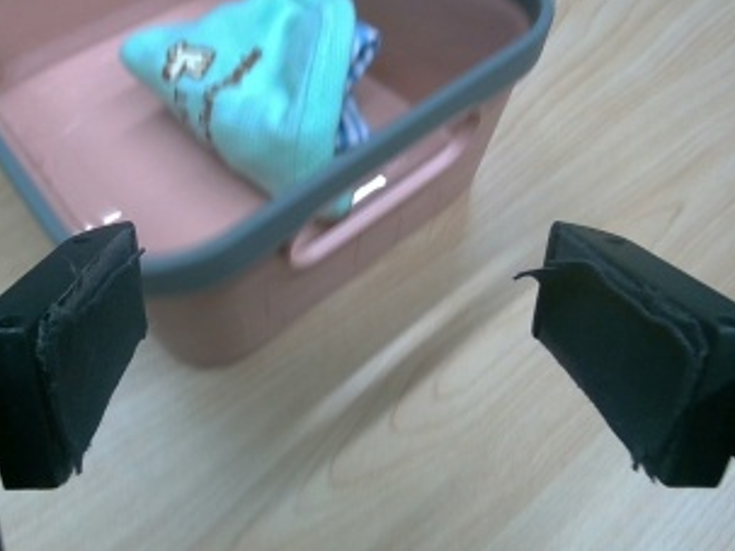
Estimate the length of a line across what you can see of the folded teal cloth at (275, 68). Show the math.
Actual span ≈ 8.8 cm
Endpoints: (189, 128), (355, 14)
Span in pixels = √((355 - 189)² + (128 - 14)²) = 201 px
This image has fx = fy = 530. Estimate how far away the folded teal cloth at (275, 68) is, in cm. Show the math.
Depth = focal length × actual span / span in pixels = 530 × 8.8 / 201 = 23.2 cm
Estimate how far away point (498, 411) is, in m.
0.20
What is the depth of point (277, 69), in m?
0.23
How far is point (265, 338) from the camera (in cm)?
21.2
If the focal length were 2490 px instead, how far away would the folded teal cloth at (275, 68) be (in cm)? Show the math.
Depth = focal length × actual span / span in pixels = 2490 × 8.8 / 201 = 109.0 cm
